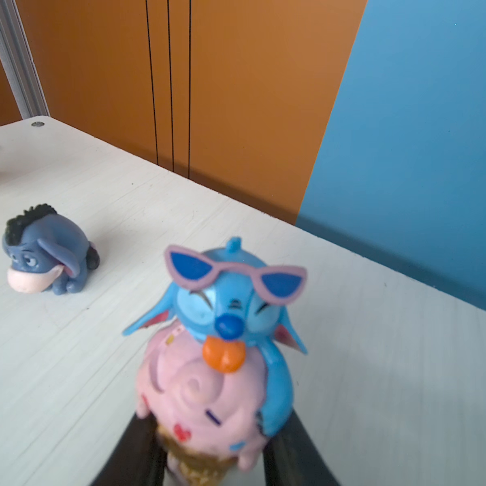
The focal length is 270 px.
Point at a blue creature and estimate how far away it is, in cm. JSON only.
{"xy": [49, 248], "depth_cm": 11.9}
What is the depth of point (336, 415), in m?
0.11
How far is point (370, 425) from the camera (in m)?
0.11
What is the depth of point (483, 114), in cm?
25.0
